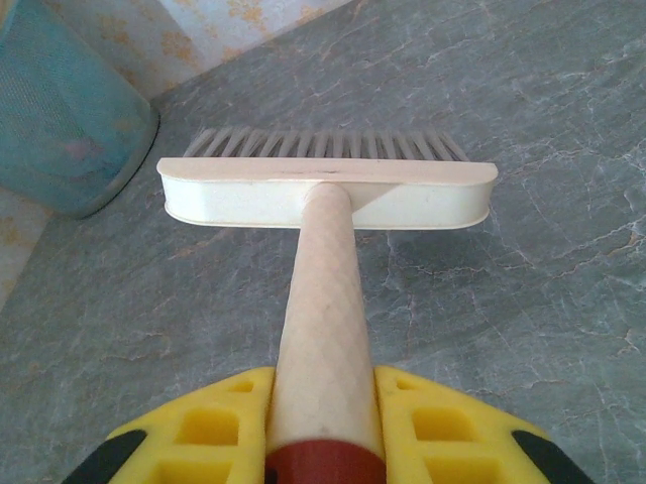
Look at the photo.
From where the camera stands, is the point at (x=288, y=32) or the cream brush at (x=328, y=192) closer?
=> the cream brush at (x=328, y=192)
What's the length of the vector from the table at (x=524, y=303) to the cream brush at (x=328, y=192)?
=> 13.0 cm
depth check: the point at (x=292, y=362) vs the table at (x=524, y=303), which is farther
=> Farther: the table at (x=524, y=303)
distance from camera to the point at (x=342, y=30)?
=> Depth: 43.7 cm.
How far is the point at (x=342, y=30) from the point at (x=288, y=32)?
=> 10.1 cm or so.
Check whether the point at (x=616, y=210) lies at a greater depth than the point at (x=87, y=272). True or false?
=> False.
